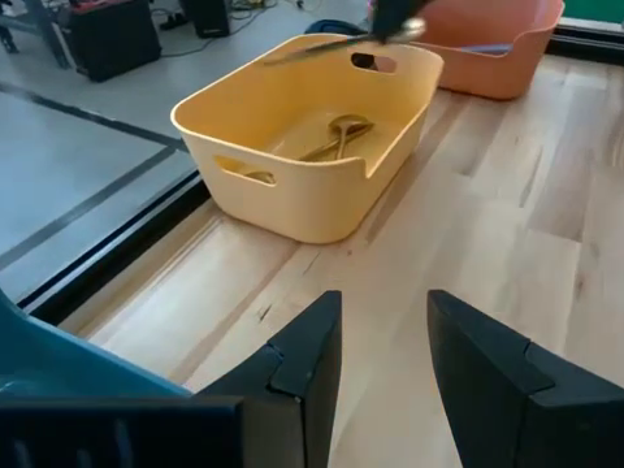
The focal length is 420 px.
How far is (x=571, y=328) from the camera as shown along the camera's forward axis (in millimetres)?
237

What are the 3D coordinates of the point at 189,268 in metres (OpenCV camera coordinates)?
(-0.083, 0.024, 0.297)

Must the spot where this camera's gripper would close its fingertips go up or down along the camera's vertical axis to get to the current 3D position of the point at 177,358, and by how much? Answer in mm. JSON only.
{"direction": "down", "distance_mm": 50}

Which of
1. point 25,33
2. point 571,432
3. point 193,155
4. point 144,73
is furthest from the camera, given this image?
point 25,33

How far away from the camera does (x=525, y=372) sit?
0.200 ft

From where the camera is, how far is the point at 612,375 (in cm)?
21.3

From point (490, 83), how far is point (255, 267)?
0.331 meters

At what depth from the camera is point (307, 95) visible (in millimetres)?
429

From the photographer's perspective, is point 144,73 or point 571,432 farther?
point 144,73

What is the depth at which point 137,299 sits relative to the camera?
27.9cm

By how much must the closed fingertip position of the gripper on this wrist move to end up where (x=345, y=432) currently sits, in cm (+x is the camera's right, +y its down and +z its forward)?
(-0.4, 7.7, 9.7)

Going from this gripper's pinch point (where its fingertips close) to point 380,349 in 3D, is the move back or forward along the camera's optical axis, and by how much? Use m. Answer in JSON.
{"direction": "forward", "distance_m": 0.130}

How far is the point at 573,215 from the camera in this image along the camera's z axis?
31.0cm

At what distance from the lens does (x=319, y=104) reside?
43.6 centimetres

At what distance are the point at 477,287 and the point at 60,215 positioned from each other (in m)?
1.895

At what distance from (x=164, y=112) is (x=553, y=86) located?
7.531 feet

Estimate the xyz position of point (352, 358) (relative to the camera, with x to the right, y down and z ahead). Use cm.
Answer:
(2.3, 7.0, 23.5)

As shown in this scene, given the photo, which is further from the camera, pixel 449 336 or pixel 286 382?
pixel 449 336

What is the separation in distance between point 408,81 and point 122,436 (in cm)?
39.2

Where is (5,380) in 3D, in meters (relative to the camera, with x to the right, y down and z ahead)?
(-0.158, 0.076, 0.231)

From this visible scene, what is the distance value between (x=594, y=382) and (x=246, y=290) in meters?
0.236

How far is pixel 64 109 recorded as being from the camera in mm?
2516

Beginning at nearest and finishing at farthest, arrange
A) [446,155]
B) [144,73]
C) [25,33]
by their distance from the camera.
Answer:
1. [446,155]
2. [144,73]
3. [25,33]

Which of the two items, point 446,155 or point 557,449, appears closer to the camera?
point 557,449

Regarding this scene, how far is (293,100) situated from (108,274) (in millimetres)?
234

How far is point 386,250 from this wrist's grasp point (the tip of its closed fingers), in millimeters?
192

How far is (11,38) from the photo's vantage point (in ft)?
11.032
